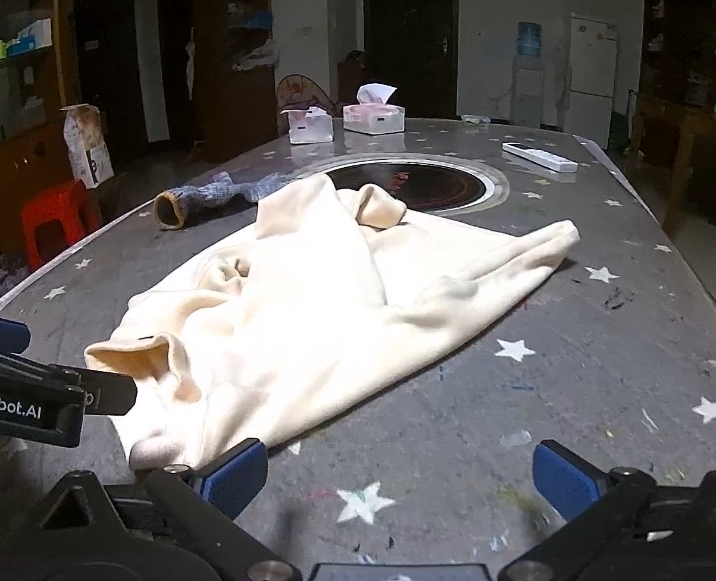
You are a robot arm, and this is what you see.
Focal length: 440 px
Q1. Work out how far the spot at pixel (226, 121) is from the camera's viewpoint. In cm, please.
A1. 370.4 cm

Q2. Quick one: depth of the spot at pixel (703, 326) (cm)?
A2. 26.7 cm

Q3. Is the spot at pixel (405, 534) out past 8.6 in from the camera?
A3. no

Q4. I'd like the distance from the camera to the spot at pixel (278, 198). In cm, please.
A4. 37.2 cm

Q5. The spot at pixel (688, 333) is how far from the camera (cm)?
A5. 26.2 cm

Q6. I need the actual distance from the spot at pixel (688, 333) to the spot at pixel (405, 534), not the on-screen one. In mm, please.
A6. 260 mm

